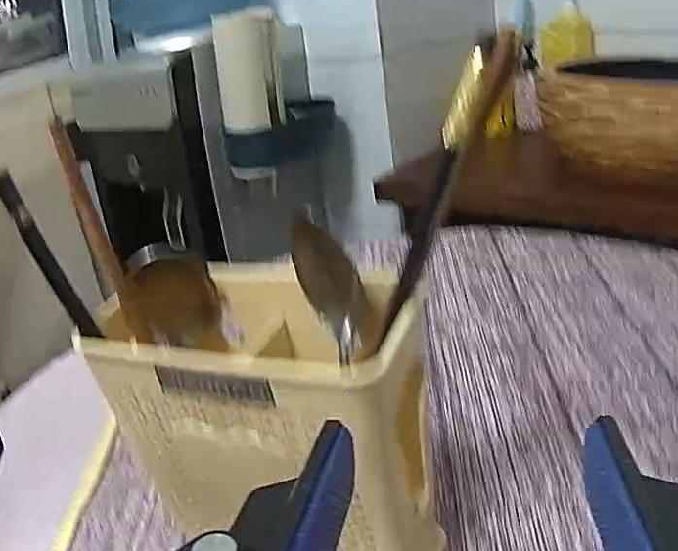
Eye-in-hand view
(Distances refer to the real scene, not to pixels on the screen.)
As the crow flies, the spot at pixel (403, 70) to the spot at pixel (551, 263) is 51 centimetres.
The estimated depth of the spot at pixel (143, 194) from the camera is 101 centimetres.
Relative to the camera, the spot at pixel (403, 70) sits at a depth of 94 centimetres.
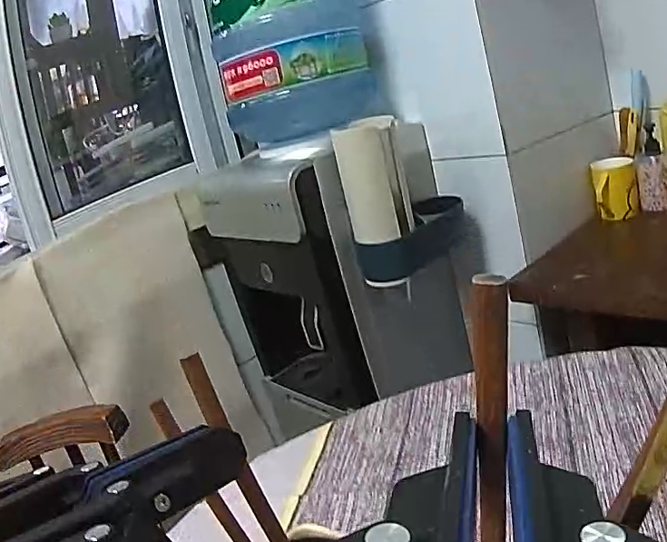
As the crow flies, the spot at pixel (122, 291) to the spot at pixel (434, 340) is 58 centimetres.
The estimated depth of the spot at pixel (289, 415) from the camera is 109 centimetres.
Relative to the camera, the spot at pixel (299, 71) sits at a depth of 82 centimetres.
